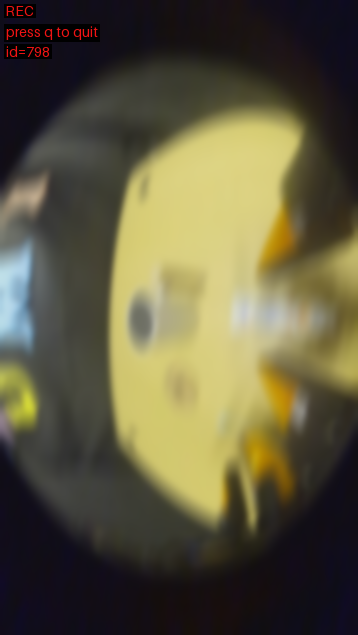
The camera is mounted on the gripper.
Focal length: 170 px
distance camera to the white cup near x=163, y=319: 8.3 inches
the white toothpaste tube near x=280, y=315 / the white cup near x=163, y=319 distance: 6.0 inches
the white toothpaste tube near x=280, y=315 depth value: 5.9 inches
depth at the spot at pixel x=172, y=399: 12.6 inches
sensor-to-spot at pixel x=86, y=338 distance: 22.8 inches
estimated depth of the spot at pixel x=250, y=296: 8.0 inches
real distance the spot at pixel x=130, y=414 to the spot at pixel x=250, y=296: 20.8 inches
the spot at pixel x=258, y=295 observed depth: 7.7 inches
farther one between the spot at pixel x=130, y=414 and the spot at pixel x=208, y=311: the spot at pixel x=130, y=414
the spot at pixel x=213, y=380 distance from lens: 9.9 inches
